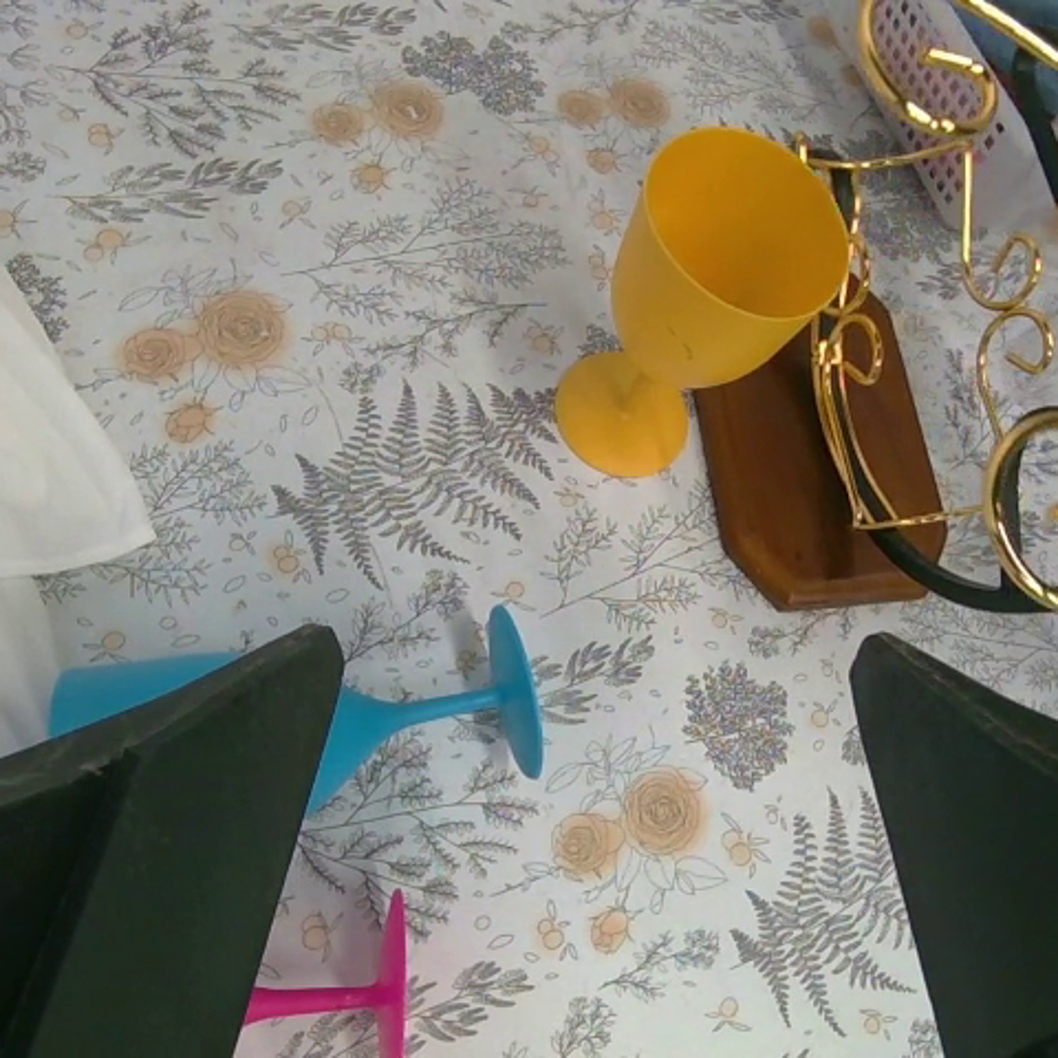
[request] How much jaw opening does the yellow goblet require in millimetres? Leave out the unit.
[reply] 72
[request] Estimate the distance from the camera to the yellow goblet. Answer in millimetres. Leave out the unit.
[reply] 371
